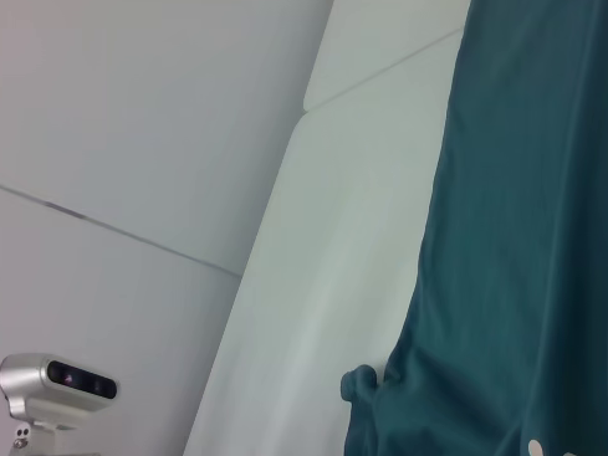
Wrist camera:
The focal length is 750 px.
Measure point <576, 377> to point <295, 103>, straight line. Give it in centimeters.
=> roughly 68.2 centimeters
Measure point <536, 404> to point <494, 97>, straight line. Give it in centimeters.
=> roughly 24.3 centimeters
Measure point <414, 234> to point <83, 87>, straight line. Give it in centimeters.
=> roughly 50.1 centimeters
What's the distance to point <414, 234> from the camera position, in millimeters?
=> roughly 566 millimeters
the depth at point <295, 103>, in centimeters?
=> roughly 98.3 centimeters
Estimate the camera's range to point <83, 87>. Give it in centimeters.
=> roughly 89.5 centimeters
